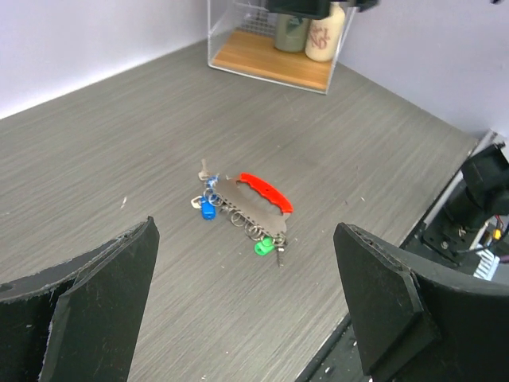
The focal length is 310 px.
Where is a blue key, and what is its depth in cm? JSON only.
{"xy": [207, 208], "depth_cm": 51.7}
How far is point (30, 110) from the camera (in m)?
0.626
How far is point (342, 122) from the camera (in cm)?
69.4
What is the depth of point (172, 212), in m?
0.514
